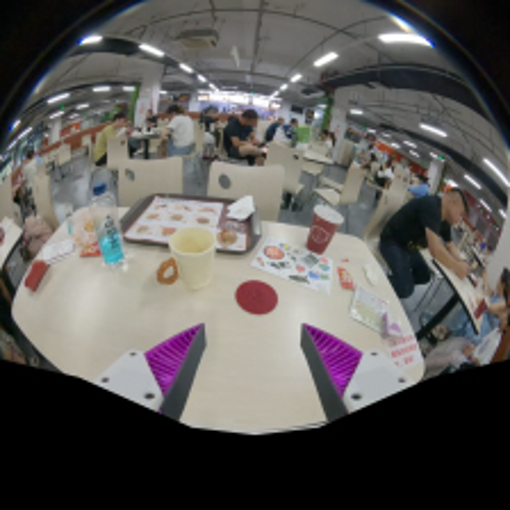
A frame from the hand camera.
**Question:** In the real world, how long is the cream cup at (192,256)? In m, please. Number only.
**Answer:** 0.120

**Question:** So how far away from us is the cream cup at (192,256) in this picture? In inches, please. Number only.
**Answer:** 13.0

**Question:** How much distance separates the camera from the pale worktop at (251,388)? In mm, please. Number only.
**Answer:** 264

